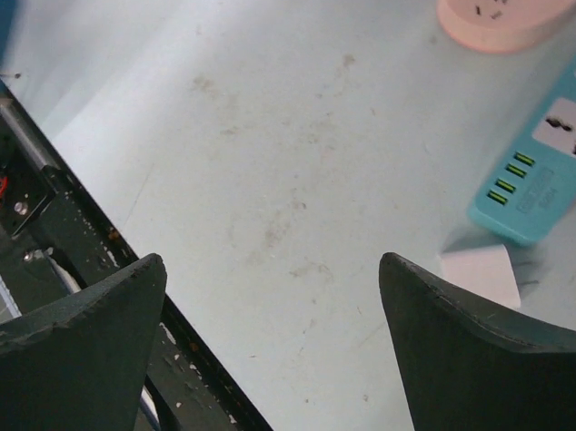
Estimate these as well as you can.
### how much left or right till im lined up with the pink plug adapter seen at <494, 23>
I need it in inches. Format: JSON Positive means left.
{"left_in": -6.5}

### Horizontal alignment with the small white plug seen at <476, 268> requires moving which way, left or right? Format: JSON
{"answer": "right"}

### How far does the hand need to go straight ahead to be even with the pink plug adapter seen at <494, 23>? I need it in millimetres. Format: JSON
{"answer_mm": 208}

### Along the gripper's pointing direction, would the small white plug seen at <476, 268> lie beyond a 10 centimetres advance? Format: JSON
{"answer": false}

